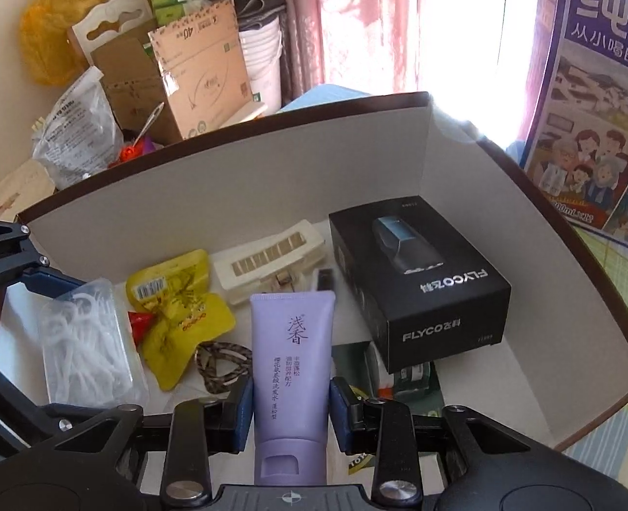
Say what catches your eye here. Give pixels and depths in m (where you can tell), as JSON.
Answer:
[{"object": "milk carton", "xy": [613, 102]}, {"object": "purple tube", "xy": [292, 350], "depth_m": 0.138}, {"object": "storage box", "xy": [242, 175], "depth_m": 0.262}, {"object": "black Flyco carton", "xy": [418, 292], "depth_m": 0.189}]

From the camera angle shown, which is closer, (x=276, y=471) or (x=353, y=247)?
(x=276, y=471)

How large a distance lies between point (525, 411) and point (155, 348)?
0.274 meters

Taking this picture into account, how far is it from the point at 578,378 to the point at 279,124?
25.2 centimetres

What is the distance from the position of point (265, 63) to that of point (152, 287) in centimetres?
119.4

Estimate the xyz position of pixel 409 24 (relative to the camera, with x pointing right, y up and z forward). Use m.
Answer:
(0.343, 0.822, 1.061)

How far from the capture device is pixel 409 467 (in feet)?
0.199

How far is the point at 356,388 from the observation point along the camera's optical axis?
0.229 m

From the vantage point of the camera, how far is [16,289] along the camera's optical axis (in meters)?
0.187

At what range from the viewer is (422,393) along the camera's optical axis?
0.731 ft

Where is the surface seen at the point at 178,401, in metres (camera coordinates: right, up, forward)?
(-0.095, -0.101, 0.228)

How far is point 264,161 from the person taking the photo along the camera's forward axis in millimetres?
259

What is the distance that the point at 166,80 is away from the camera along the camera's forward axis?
2.722 feet

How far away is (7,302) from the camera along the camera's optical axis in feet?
0.569

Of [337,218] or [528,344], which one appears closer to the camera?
[528,344]

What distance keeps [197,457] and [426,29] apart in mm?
1344

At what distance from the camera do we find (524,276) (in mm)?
208

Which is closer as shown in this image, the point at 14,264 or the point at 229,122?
the point at 14,264
